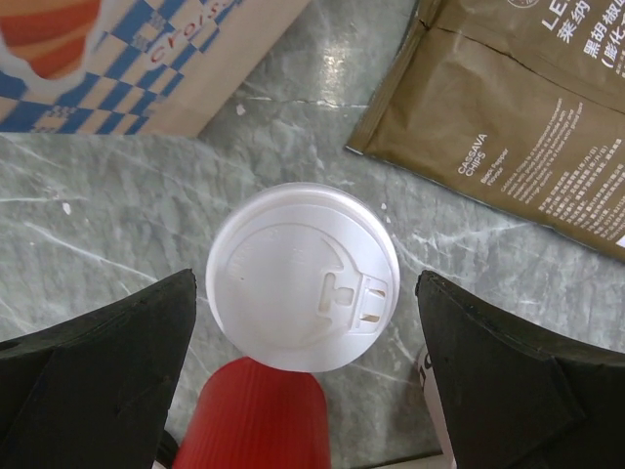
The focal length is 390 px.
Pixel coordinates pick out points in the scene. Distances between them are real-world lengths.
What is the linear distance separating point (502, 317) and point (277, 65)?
0.221 m

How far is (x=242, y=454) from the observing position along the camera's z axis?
0.683 ft

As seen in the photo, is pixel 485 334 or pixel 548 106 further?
pixel 548 106

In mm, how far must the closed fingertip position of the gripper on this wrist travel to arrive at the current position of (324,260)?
19

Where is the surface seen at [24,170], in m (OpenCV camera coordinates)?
(-0.205, -0.043, 0.265)

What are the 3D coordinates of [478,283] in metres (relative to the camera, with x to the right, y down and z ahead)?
(0.123, 0.040, 0.299)

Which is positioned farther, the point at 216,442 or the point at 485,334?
the point at 216,442

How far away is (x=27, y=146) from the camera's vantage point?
10.28 inches

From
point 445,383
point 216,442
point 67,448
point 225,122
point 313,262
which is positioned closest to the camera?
point 67,448

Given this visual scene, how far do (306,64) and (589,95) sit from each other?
0.602 feet

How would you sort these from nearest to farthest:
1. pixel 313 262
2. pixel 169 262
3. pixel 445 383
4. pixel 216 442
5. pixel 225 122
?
pixel 445 383 → pixel 313 262 → pixel 216 442 → pixel 225 122 → pixel 169 262

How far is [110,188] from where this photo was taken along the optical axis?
270 mm

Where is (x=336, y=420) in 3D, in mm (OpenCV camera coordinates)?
(14, 158, 322)

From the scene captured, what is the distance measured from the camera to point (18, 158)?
26.3 cm

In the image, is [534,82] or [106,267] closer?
[534,82]

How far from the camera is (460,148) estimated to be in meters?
0.254

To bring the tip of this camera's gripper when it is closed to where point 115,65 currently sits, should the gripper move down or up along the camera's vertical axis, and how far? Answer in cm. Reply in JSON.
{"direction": "up", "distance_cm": 6.6}

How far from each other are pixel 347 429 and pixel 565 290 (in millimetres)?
212

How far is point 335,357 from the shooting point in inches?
6.86

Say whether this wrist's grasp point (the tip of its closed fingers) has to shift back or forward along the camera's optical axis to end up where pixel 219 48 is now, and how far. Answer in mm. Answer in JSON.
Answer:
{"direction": "forward", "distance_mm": 22}

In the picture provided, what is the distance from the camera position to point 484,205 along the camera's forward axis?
0.937 feet

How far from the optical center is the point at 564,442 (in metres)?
0.063

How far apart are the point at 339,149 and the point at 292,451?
19.4cm

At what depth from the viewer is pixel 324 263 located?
0.166m

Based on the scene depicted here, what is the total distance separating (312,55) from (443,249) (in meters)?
0.169

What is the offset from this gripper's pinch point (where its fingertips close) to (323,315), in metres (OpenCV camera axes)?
(0.007, 0.018, 0.021)

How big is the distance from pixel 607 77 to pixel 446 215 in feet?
0.433
